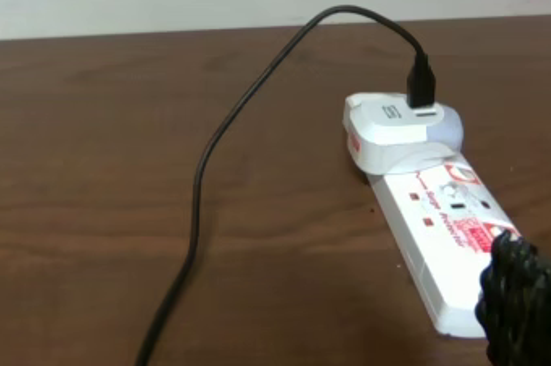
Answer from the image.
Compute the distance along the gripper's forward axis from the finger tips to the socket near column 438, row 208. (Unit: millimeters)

The socket near column 438, row 208: 184 millimeters.

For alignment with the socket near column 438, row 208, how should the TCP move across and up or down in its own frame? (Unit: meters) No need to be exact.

It's 0.13 meters to the right and 0.11 meters down.

